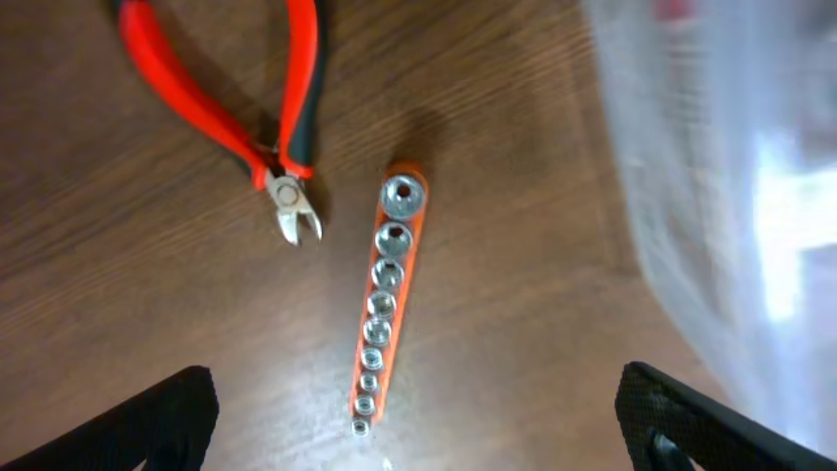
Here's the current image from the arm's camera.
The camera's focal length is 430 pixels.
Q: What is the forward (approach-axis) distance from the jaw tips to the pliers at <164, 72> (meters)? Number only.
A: 0.088
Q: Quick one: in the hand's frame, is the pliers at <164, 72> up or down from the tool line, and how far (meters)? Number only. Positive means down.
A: -0.059
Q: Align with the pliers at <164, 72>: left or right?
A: left
